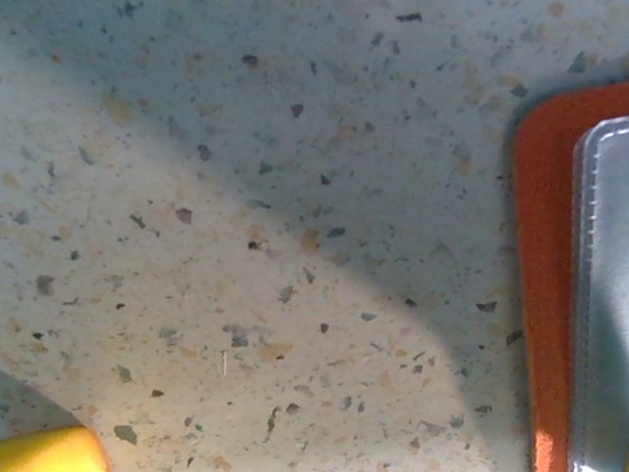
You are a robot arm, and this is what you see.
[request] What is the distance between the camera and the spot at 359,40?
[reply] about 7.1 cm
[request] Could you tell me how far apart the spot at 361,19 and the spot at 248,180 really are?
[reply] about 2.6 cm
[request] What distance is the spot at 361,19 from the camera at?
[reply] about 7.0 cm
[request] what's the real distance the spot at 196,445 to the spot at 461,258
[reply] about 5.5 cm
